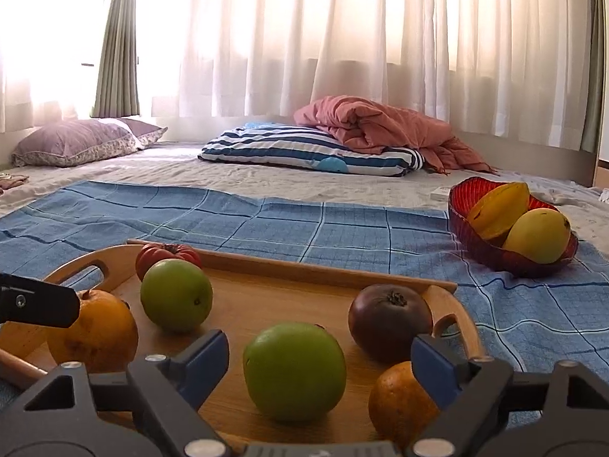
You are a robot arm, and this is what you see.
Input: Is the green fruit seen at 295,366 narrow enough to fit between gripper fingers that open to 9 cm? Write 1 for yes and 0 for no.
Output: 1
Input: Assuming the wooden tray seen at 257,293 stays put, should the green fruit seen at 295,366 be carried down or up in the picture to reach it?
Output: up
Input: To be at the green fruit seen at 295,366, must the wooden tray seen at 257,293 go farther from the camera or closer to it?
Output: closer
